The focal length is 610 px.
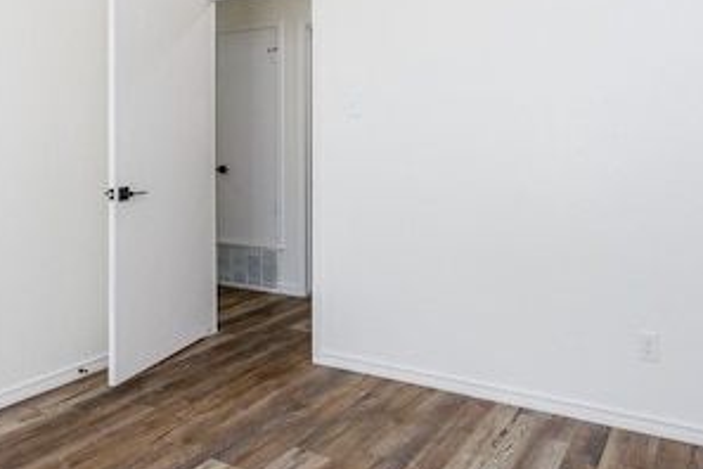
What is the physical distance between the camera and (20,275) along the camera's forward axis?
9.71 ft

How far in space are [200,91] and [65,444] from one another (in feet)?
6.24

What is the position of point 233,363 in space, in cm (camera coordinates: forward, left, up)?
(343, 63, -66)

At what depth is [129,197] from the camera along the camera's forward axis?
9.93 ft

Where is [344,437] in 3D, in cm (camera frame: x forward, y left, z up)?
(267, 3, -80)

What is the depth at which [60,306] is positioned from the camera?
3160 millimetres

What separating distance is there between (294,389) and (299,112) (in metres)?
2.18

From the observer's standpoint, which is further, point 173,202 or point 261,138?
point 261,138

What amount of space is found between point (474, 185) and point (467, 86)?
47 cm

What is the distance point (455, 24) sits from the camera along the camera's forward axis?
2.77 meters

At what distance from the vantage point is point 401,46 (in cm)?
293

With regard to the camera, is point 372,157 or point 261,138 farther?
point 261,138

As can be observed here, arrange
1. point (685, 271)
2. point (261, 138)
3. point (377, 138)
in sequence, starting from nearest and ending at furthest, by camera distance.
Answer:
point (685, 271)
point (377, 138)
point (261, 138)

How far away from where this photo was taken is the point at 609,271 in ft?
8.54

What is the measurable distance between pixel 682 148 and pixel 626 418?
1144 millimetres

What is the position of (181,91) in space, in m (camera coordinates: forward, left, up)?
(3.34, 0.95, 0.82)

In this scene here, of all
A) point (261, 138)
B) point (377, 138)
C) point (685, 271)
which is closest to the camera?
point (685, 271)

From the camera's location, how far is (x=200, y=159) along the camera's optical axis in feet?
11.7

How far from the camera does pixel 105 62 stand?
10.3 feet

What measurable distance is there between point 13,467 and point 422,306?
1.81 meters

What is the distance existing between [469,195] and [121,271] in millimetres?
1709

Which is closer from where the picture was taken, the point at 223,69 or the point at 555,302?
the point at 555,302

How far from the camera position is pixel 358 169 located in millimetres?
3174
